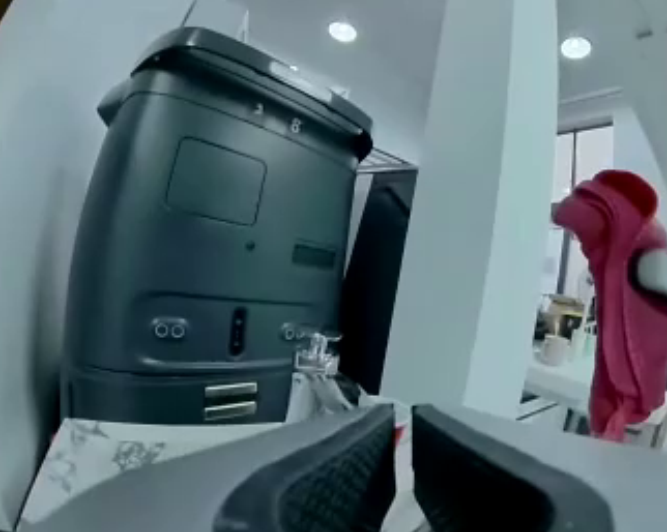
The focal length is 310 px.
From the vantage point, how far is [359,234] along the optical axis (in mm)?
1006

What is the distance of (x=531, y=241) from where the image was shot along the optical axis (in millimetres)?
536

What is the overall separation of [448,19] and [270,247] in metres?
0.747

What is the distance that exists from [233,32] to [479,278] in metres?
1.656

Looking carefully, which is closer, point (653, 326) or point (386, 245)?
point (653, 326)

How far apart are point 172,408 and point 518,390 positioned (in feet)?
2.172

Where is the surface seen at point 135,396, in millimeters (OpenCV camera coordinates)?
(-328, 211, 475)

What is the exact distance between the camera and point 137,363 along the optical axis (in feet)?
1.571

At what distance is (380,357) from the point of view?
2.840 ft

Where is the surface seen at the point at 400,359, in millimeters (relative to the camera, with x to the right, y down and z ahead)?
(141, 204, 657)

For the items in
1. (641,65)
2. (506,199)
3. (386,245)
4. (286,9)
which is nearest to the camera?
(506,199)

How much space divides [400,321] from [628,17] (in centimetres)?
223.8

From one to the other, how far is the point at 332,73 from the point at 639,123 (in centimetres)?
418.9

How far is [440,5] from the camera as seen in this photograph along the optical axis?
2.807m

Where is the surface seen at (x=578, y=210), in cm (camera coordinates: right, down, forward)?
(13.5, -3.1, 14.0)

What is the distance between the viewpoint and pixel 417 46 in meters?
3.587

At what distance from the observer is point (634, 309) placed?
11.9 cm

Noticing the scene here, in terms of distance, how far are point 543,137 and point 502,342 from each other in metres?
0.442

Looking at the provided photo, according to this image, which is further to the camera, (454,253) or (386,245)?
(386,245)

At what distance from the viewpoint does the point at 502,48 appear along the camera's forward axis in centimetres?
49.6

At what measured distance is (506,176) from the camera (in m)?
0.487

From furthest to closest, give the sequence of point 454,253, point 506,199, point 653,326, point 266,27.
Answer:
point 266,27, point 454,253, point 506,199, point 653,326

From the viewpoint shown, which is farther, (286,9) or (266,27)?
(266,27)
